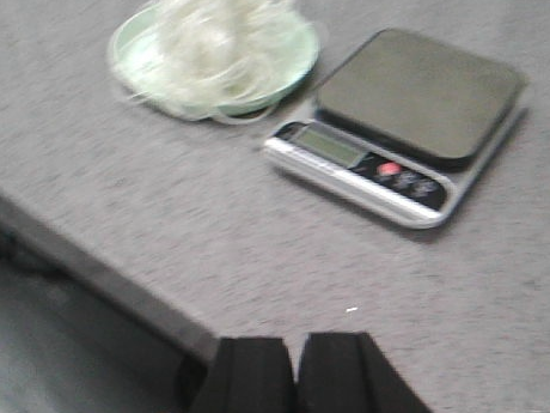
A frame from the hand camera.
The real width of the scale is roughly 14.4 centimetres.
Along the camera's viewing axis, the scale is 43.6 centimetres out.
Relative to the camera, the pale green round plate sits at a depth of 54.4 centimetres.
